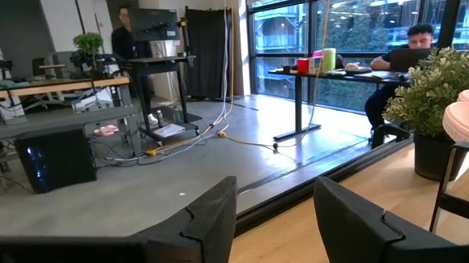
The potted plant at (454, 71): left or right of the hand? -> right
